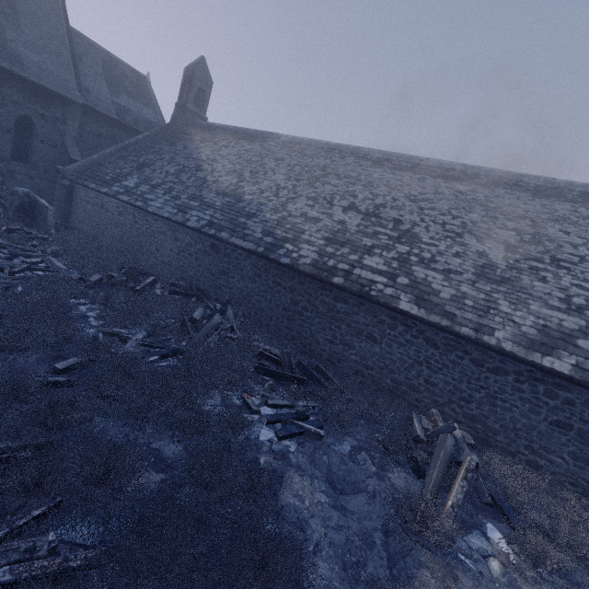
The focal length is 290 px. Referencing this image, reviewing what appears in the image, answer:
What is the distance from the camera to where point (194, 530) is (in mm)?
3516

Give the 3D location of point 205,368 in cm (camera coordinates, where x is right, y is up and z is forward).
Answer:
(-208, -174, 690)

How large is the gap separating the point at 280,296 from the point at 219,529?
728 centimetres

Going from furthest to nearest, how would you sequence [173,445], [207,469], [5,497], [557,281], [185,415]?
1. [557,281]
2. [185,415]
3. [173,445]
4. [207,469]
5. [5,497]

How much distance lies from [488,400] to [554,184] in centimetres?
969

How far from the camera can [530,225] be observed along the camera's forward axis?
10.3 metres

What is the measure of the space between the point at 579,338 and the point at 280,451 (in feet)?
25.0

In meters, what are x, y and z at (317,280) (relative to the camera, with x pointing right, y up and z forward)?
(0.73, 0.46, 9.54)

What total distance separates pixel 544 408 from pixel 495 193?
28.3ft

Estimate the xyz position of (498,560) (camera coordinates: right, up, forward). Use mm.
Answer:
(3288, -4282, 4750)

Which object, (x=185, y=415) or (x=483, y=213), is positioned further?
(x=483, y=213)

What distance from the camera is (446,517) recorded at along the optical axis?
16.3ft

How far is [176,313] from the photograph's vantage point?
9.46 metres

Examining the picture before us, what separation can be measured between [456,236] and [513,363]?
4.73 meters

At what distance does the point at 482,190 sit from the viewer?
477 inches

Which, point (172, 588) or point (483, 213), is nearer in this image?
point (172, 588)

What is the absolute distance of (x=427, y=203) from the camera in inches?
461

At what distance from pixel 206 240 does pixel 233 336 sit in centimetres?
495

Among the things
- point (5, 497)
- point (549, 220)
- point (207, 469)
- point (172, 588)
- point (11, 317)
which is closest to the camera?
point (172, 588)

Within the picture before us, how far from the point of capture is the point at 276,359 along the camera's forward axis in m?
8.33

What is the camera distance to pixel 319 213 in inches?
463

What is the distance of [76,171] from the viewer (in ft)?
56.4
